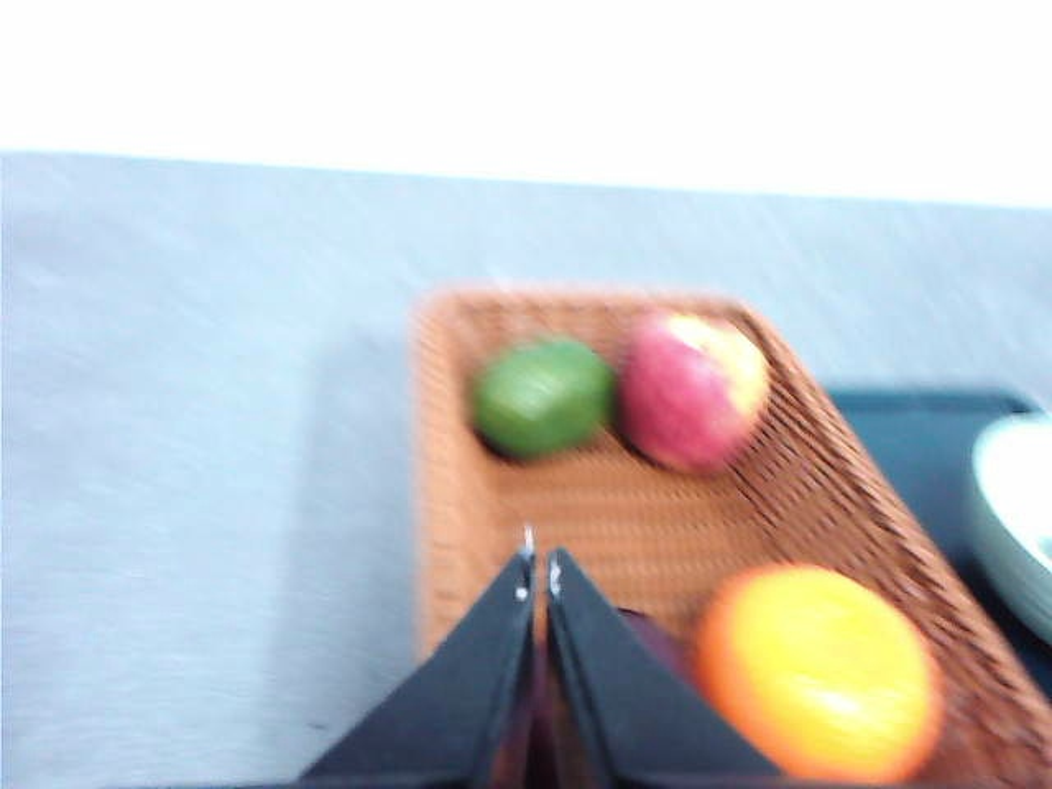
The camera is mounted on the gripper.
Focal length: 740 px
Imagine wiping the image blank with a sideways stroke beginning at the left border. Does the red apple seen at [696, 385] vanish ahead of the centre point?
no
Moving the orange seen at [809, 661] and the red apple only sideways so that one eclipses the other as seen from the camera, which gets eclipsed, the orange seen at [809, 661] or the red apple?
the red apple
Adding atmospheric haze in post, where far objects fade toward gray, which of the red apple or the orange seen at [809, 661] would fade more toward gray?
the red apple
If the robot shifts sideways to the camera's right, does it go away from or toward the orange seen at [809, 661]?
toward
